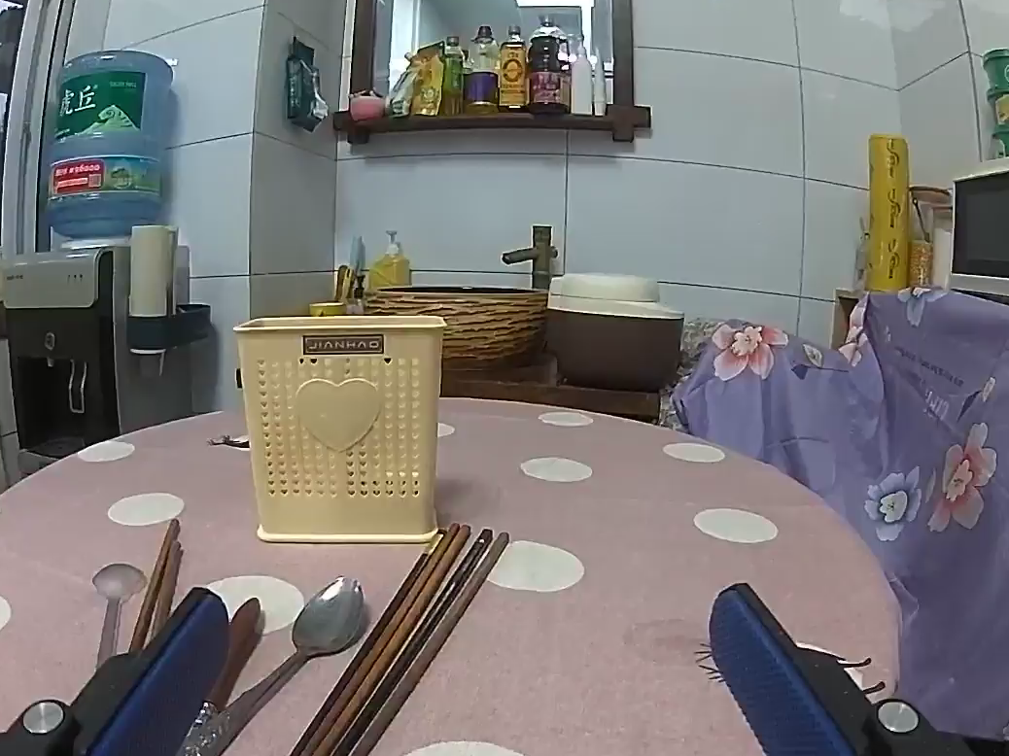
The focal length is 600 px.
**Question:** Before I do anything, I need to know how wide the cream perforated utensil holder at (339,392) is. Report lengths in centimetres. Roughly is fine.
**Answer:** The cream perforated utensil holder at (339,392): about 13 centimetres.

